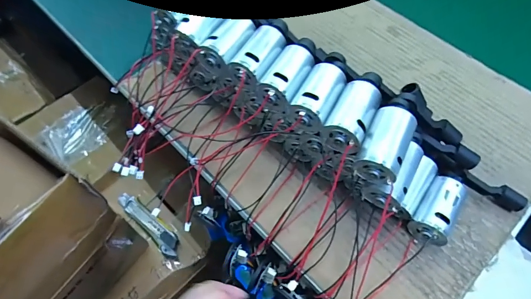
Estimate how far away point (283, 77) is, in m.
0.296
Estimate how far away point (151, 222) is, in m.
0.568
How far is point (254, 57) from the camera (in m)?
0.305
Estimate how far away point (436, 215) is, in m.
0.301
